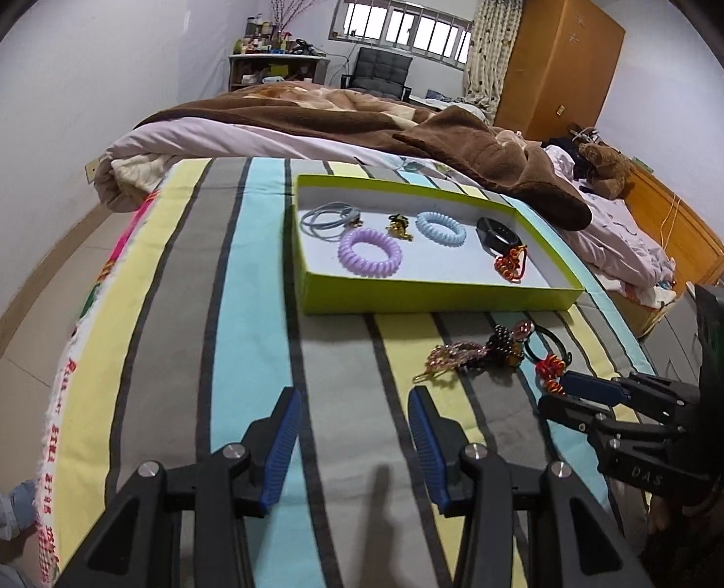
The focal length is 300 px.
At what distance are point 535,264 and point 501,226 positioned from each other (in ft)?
0.205

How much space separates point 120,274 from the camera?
0.560ft

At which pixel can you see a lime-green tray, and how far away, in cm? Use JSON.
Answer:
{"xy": [434, 294], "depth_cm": 19.8}

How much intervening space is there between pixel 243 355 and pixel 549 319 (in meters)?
0.266

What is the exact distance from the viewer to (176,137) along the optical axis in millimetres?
459

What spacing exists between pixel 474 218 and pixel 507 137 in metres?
0.824

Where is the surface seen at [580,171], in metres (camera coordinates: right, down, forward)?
(1.211, -0.709, 1.221)

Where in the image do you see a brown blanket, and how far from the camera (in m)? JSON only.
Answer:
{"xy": [357, 115], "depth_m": 0.707}

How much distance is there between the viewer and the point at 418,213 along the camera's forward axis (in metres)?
0.323

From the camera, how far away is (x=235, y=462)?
66 mm

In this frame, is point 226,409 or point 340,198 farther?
point 340,198

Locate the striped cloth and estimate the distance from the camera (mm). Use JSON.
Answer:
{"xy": [202, 294], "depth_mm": 180}

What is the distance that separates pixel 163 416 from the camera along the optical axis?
117mm

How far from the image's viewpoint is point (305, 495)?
0.364ft

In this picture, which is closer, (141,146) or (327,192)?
(327,192)

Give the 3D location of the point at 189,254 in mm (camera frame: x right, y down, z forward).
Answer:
(-135, -33, 205)

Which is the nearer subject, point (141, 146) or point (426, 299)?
point (426, 299)

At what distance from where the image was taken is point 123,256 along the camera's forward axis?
183 mm

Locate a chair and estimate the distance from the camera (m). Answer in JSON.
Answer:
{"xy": [382, 74], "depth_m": 1.980}

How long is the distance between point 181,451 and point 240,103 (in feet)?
2.564

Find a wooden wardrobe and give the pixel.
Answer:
(556,57)

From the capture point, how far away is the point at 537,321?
242mm
